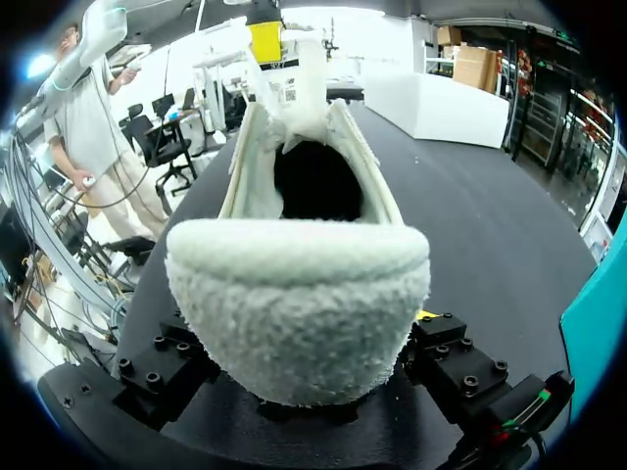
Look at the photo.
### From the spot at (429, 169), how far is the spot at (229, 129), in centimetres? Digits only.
247.3

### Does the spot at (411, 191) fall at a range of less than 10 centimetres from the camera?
No.

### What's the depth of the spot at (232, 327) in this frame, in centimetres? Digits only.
3.9

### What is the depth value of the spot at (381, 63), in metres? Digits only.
2.864

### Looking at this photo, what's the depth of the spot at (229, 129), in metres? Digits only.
2.127

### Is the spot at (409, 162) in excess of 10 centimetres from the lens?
Yes.

